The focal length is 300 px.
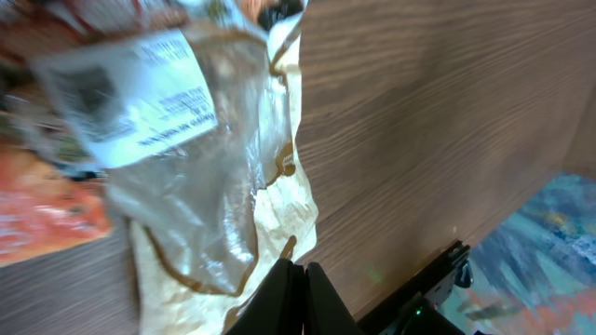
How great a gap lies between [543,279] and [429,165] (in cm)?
78.5

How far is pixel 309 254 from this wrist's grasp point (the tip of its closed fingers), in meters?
0.19

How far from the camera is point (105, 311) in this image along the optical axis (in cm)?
18.3

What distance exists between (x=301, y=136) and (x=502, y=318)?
110.7 centimetres

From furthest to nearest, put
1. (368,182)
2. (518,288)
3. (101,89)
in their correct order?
(518,288), (368,182), (101,89)

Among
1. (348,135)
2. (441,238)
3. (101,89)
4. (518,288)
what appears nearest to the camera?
(101,89)

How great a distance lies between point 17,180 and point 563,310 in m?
1.14

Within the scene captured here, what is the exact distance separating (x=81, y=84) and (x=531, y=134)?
1.962 feet

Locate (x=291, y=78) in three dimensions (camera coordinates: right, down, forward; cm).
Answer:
(-0.5, -5.7, 19.2)

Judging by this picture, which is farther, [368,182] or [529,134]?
[529,134]

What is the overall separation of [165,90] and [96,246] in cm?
10.8

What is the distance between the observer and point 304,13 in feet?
0.60

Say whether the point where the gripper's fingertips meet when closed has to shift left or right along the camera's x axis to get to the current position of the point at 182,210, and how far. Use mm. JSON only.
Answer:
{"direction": "left", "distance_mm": 54}

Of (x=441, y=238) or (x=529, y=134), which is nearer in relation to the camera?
(x=441, y=238)

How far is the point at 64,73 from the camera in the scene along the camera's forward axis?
9.6cm

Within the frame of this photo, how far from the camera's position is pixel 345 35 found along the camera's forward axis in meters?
0.21

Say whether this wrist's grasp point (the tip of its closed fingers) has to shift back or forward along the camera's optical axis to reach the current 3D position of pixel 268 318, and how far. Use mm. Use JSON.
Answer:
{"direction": "back", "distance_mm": 36}

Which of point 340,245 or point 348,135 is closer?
point 348,135

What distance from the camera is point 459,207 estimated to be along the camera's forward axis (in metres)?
0.43

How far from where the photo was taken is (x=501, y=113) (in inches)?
15.55

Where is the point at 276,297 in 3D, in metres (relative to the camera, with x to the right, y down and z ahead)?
(-0.005, 0.029, 0.069)

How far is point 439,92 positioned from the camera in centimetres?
29.8

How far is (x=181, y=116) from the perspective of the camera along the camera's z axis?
11.9cm

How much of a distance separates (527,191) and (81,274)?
71.8 cm

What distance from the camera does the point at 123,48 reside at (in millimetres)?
103

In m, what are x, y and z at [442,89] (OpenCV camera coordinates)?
(0.142, -0.078, 0.299)

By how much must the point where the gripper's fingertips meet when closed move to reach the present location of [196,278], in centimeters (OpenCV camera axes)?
(-5.4, 2.5, 6.6)
